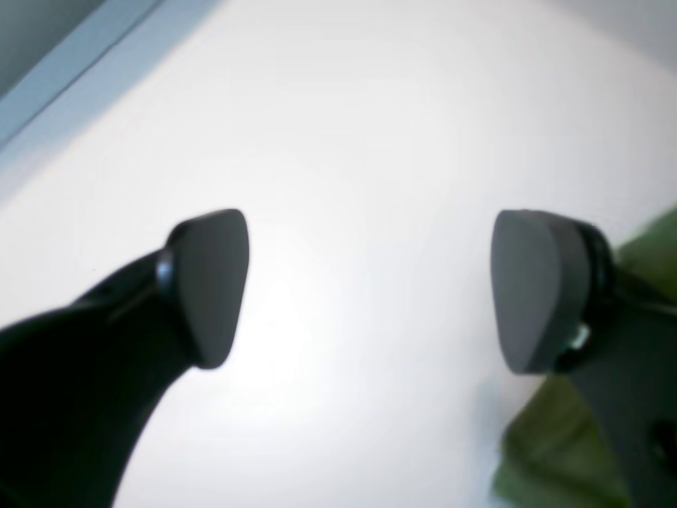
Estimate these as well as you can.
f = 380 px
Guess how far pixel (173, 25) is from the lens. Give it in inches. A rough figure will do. 16 inches
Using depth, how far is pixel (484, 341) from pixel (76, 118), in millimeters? 448 millimeters
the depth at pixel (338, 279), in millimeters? 284 millimeters
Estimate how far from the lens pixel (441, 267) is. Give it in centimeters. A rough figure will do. 26 centimeters
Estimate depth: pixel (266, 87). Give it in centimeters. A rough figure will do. 35 centimeters
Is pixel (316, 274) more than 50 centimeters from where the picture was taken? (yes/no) no
